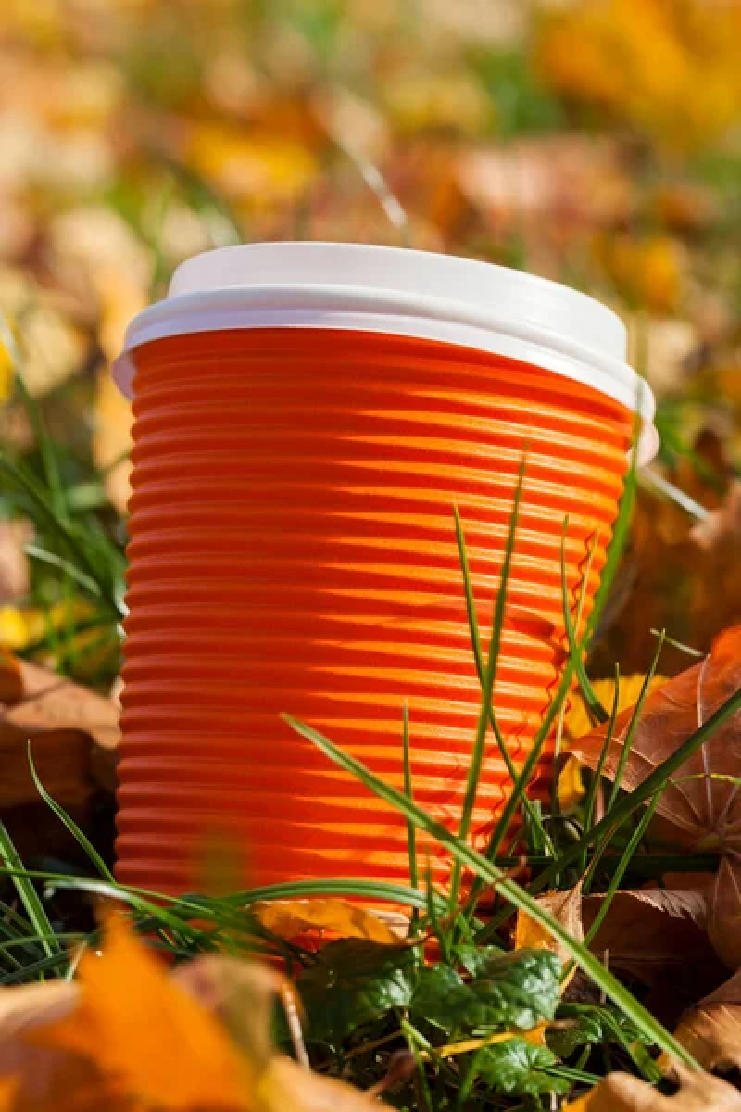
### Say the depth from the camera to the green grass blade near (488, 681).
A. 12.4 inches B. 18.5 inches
A.

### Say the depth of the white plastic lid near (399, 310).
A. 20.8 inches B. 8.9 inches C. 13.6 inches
C.

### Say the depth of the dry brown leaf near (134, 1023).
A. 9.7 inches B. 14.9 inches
A.

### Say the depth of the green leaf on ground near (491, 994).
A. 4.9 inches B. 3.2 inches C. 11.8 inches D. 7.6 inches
C.

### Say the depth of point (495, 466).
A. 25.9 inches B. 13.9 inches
B.

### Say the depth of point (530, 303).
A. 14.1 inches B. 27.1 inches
A.

